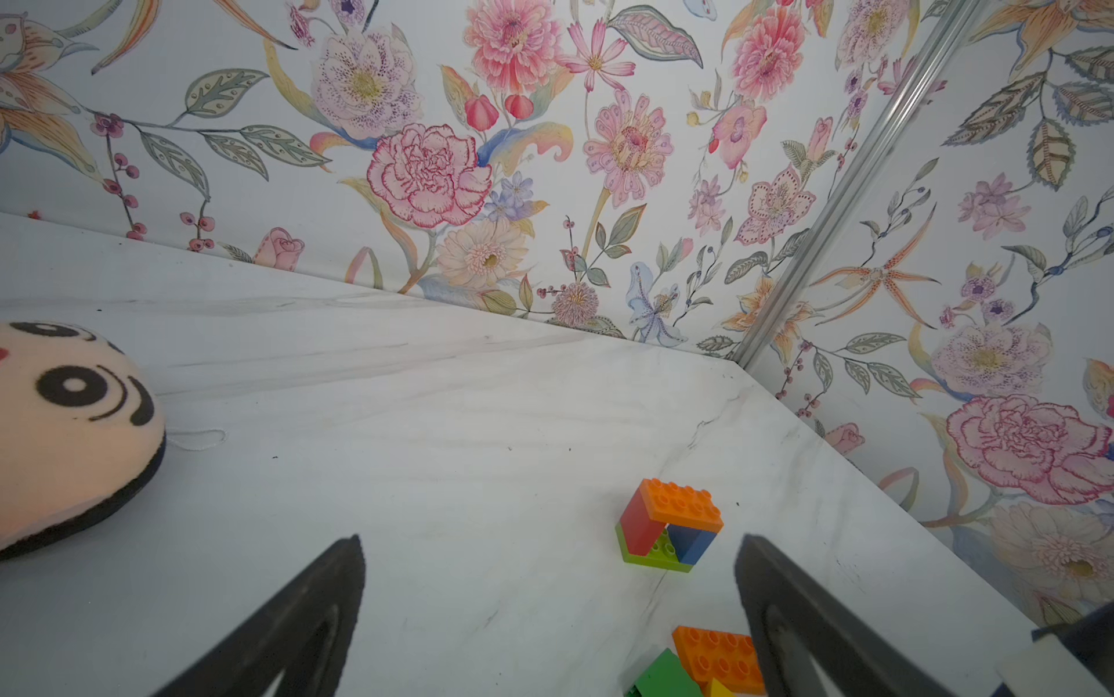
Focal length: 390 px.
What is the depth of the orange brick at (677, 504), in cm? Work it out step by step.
Real span: about 6.4 cm
Opposite edges: (642, 496), (719, 515)
Span in pixels = sqrt((719 - 642)^2 + (515 - 496)^2) = 79 px
Depth = focal length * real span / span in pixels = 390 * 6.4 / 79 = 31.6 cm
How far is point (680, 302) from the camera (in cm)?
79.7
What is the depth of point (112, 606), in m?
0.187
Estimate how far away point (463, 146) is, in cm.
52.7
